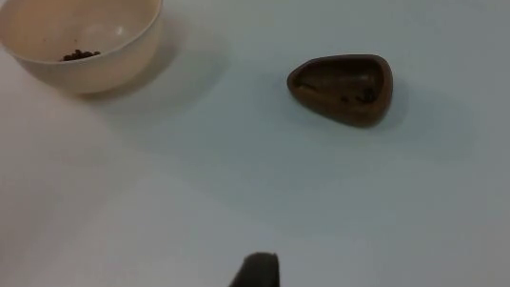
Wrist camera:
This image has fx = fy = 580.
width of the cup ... 9 cm
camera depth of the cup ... 53 cm
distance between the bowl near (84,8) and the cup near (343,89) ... 27 cm
